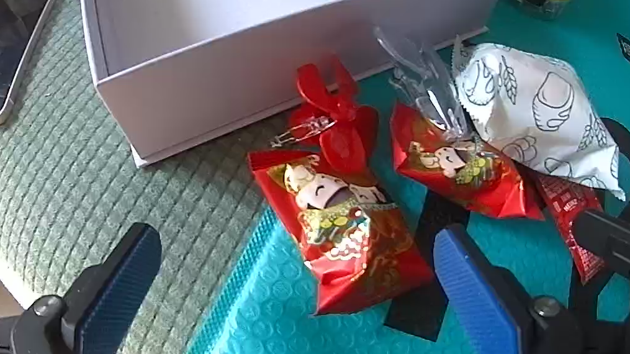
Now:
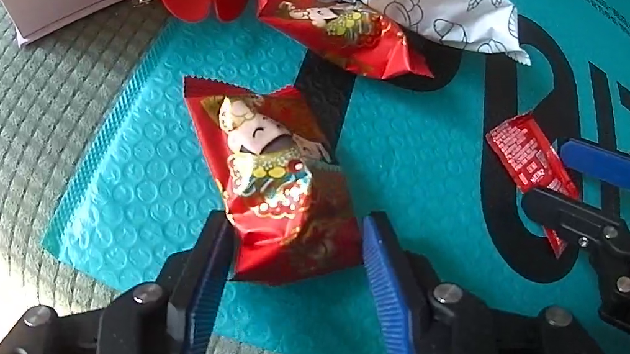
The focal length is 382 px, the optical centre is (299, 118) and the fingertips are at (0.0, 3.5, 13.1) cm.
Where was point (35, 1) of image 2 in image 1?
[158, 129]
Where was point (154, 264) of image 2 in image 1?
out of view
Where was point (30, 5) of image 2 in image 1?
[150, 133]
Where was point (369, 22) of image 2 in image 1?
[492, 168]
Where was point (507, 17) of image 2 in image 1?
[610, 157]
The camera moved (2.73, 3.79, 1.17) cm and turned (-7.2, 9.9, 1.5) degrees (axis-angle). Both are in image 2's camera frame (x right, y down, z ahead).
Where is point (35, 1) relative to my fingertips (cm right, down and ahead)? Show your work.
In image 1: (158, 129)
Lens distortion: too large to triangulate
Depth by eye ≈ 12.8 cm
Right of the camera ≈ -11.2 cm
Down from the camera ≈ -5.0 cm
From the fingertips = (right, down, depth) − fingertips = (-11.2, -5.0, 12.8) − (0.0, 3.5, 13.1) = (-11.2, -8.5, -0.3) cm
Between the fingers? no
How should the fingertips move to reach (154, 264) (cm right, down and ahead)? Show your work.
In image 1: out of view, so can't triangulate
Depth by eye ≈ 11.5 cm
Right of the camera ≈ -4.8 cm
Down from the camera ≈ 4.9 cm
From the fingertips = (right, down, depth) − fingertips = (-4.8, 4.9, 11.5) − (0.0, 3.5, 13.1) = (-4.8, 1.4, -1.6) cm
Between the fingers? maybe
